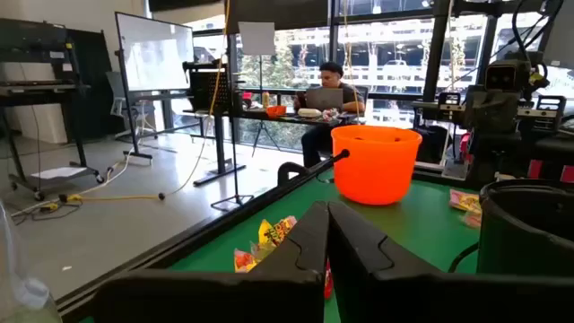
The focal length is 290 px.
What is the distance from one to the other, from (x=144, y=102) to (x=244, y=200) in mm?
2437

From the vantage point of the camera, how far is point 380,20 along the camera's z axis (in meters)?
3.05

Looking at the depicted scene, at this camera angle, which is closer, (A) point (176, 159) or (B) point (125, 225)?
(B) point (125, 225)

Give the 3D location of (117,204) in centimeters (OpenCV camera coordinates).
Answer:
(-145.4, 33.5, 243.1)

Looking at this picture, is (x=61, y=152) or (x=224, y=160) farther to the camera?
(x=61, y=152)

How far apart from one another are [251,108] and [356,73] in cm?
142.8

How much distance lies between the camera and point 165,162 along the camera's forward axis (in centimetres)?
344.4

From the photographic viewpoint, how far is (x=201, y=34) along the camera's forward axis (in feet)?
13.15

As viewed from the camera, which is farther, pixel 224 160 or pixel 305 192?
pixel 224 160

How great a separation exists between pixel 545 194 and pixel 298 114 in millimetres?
1952

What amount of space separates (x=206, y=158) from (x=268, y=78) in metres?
1.26

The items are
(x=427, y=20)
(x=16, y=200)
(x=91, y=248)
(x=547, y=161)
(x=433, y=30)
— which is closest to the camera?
(x=547, y=161)

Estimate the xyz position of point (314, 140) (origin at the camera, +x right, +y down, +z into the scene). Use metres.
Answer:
(0.235, -0.228, 2.767)

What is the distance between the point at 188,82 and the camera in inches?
98.05

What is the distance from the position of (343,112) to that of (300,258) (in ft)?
7.63

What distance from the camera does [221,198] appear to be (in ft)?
8.40

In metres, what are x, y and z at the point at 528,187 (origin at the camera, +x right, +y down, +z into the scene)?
(0.276, 0.026, 0.332)

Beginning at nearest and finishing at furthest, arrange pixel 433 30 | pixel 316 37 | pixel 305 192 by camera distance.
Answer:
pixel 305 192 → pixel 433 30 → pixel 316 37

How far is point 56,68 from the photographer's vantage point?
3.03 m

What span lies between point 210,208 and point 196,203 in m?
0.17

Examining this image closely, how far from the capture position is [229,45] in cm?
350.0

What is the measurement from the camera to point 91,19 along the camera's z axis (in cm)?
384.8

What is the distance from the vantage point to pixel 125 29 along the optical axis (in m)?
3.17
